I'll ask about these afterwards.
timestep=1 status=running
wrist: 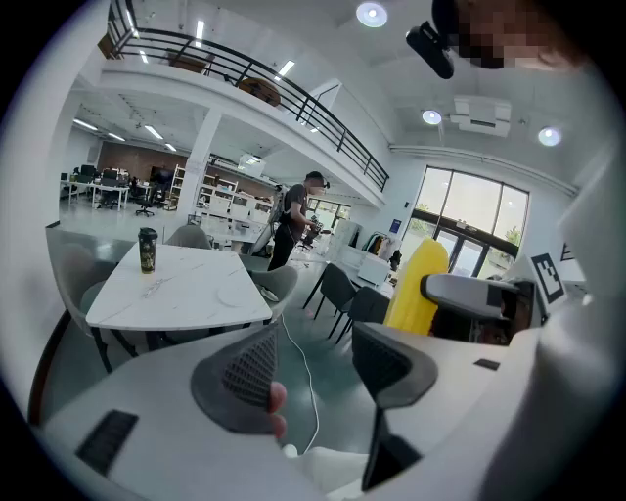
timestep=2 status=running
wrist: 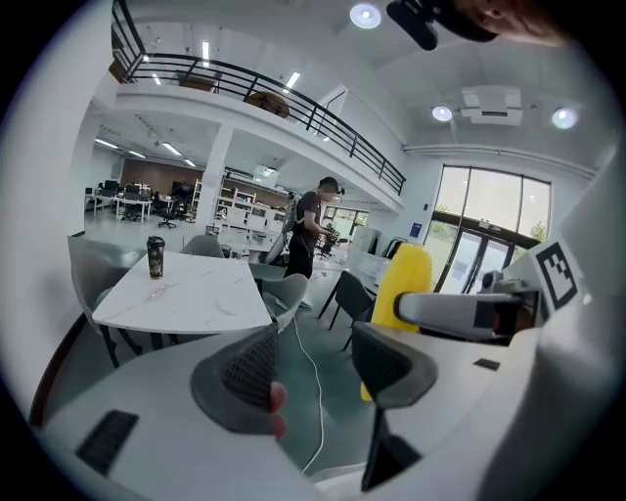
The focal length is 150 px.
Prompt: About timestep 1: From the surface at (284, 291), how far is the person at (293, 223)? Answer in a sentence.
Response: The person at (293, 223) lies at a distance from the surface at (284, 291) of about 792 mm.

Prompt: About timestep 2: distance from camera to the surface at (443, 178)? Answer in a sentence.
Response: The z-distance from the camera to the surface at (443, 178) is 3395 mm.

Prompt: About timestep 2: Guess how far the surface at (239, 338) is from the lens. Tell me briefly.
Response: The camera depth at the surface at (239, 338) is 75 mm.

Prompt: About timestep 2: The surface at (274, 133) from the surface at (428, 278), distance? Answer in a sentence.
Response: As the crow flies, the surface at (274, 133) to the surface at (428, 278) is 2983 mm.

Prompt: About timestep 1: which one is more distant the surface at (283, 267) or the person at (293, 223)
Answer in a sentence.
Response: Given the surface at (283, 267) and the person at (293, 223), the farther one from the lens is the person at (293, 223).

